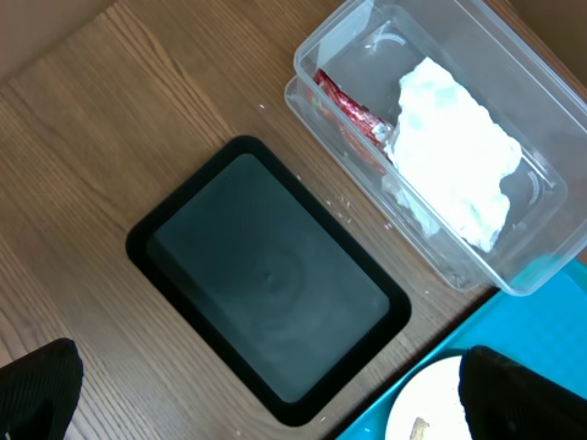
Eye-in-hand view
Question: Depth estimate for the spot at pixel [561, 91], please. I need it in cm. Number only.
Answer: 40.0

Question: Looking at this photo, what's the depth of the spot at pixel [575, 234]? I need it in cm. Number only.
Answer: 38.8

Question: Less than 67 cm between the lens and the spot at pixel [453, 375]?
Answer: Yep.

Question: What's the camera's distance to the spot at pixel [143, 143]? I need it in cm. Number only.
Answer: 45.6

